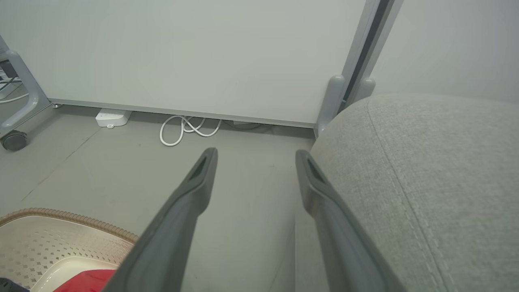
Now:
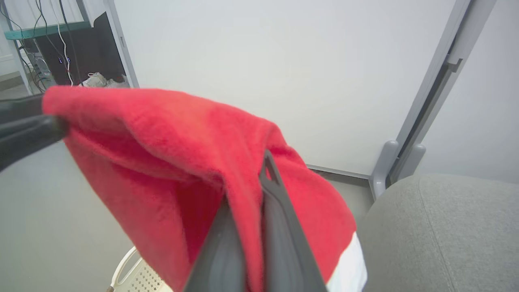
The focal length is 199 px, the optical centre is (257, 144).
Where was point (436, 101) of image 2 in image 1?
[388, 15]
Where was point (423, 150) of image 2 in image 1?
[372, 84]
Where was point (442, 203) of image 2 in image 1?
[403, 125]
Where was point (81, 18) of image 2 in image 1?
out of view
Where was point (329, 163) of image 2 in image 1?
[268, 112]
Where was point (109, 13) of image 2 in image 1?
out of view
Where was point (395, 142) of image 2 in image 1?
[340, 77]
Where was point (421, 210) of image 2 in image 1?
[371, 139]
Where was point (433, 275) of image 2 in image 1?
[398, 253]
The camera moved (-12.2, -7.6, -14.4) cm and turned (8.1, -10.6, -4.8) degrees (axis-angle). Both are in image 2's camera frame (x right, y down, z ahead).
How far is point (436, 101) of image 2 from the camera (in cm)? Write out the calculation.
In image 1: (388, 15)
Lens distortion: too large to triangulate
Estimated depth ≈ 52.8 cm
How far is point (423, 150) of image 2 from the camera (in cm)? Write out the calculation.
In image 1: (372, 84)
Lens distortion: too large to triangulate
Estimated depth ≈ 61.1 cm
